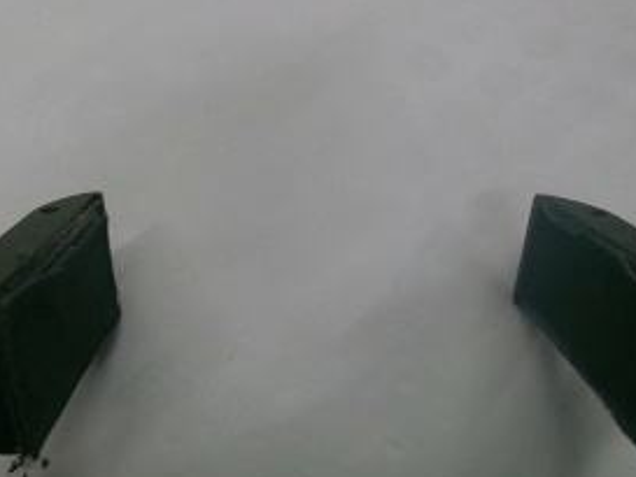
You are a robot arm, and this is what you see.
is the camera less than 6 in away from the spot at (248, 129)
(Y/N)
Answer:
Y.
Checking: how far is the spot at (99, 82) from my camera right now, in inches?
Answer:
4.7 in.
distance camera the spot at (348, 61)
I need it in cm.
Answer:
12.7 cm.
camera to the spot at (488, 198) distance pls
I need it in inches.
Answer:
4.5 in.
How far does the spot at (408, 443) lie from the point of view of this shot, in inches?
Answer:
3.7 in.
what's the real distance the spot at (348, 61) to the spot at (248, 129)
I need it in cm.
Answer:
3.2 cm.
